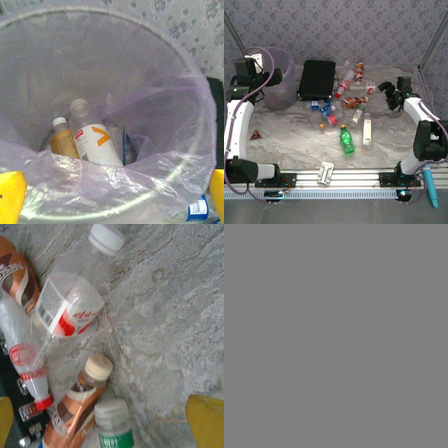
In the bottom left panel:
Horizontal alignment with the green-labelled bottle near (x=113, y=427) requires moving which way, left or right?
right
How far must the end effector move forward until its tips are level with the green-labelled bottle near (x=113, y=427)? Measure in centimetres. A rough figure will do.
7
